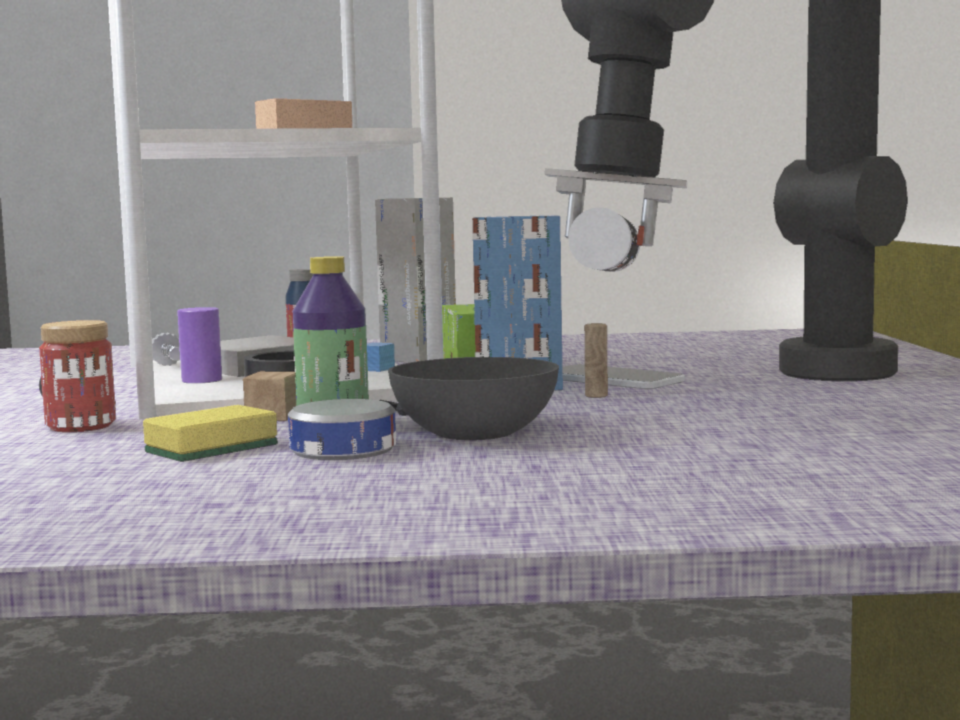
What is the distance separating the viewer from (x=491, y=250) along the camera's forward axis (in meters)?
1.23

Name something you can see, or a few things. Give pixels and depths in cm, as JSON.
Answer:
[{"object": "bowl", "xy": [474, 399], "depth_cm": 96.1}, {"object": "box", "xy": [303, 114], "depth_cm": 140.2}]

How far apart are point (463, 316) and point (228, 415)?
0.37 metres

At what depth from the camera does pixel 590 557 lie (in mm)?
681

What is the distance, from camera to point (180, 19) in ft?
17.55

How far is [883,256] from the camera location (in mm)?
1657

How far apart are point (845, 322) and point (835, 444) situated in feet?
1.18

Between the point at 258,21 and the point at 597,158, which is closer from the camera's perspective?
the point at 597,158

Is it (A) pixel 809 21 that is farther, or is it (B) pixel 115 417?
(A) pixel 809 21

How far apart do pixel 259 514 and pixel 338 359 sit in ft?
0.92

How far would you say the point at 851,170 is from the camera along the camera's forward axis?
1.25 meters

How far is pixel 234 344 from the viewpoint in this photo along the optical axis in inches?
54.23

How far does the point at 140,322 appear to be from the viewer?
1.13 m

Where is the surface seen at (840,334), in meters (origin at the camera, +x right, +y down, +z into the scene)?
(0.379, -0.027, 1.283)

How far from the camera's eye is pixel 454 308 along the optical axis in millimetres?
1363

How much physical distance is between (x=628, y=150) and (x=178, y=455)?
45.4cm

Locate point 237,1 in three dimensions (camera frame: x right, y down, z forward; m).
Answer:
(-1.117, -1.652, 5.619)

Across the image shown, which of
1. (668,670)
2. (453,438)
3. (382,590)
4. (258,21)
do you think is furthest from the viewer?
(258,21)
